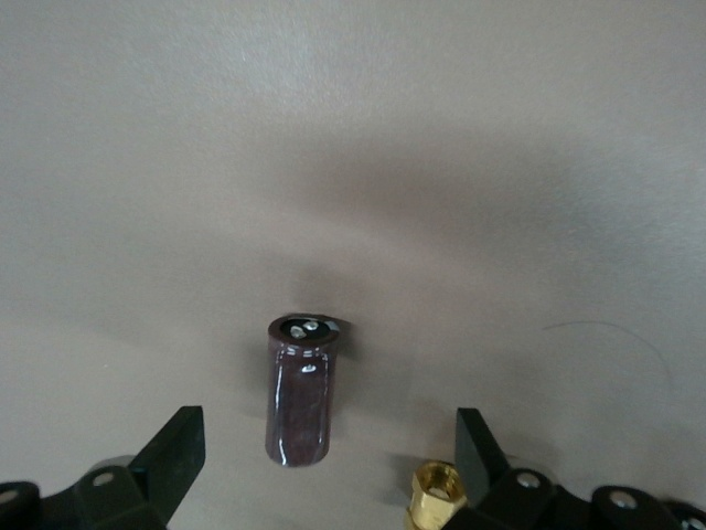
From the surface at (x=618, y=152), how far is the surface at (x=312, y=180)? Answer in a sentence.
The surface at (x=312, y=180) lies at a distance from the surface at (x=618, y=152) of about 0.120 metres.

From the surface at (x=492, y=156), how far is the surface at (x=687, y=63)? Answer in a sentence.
The surface at (x=687, y=63) lies at a distance from the surface at (x=492, y=156) of about 0.074 metres.

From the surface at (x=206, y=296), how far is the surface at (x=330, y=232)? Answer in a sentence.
The surface at (x=330, y=232) lies at a distance from the surface at (x=206, y=296) of about 0.065 metres.

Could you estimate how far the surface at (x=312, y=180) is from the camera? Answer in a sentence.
The distance from the camera to the surface at (x=312, y=180) is 0.176 metres.

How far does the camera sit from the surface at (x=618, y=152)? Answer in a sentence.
The surface at (x=618, y=152) has a depth from the camera of 0.164 metres.

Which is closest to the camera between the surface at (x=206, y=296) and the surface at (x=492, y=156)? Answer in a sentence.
Looking at the surface at (x=206, y=296) and the surface at (x=492, y=156), the camera sits closer to the surface at (x=492, y=156).

